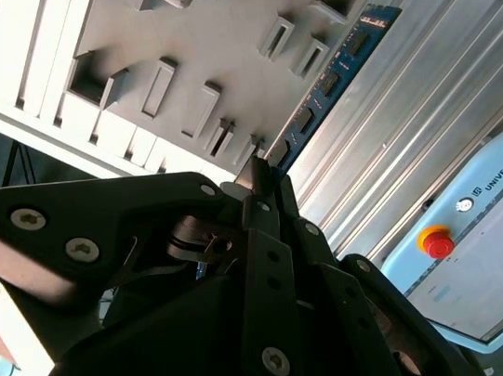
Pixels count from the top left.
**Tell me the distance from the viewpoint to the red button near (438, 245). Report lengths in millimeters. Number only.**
390

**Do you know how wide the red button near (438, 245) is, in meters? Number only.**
0.028

